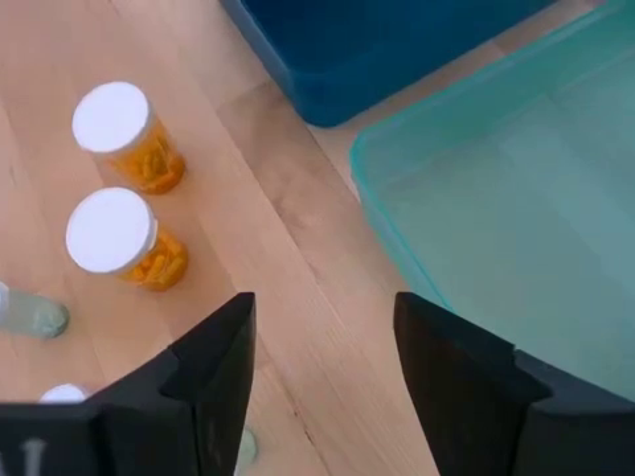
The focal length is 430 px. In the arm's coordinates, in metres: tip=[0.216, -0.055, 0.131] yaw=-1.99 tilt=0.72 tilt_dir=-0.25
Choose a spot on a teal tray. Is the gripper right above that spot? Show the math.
Teal tray: at (548, 226)
Going straight down, the gripper lands at: (338, 356)
Offset right in the picture ≈ 0.121 m
Offset up in the picture ≈ 0.069 m
Picture right, in the arm's axes = (cos(yaw), sin(yaw)) = (cos(-1.99), sin(-1.99)) = (-0.407, -0.913)
Picture up, in the arm's axes = (-sin(yaw), cos(yaw)) = (0.913, -0.407)
Move = offset right × picture right + offset up × picture up = 0.121 × (-0.407, -0.913) + 0.069 × (0.913, -0.407) = (0.014, -0.139) m
Target = tip + move = (0.216, -0.055) + (0.014, -0.139) = (0.230, -0.194) m
Distance to move = √(0.014² + (-0.139)²) = 0.140 m
Lined up (within 0.02 m)? 0.140 ≥ 0.02, so no
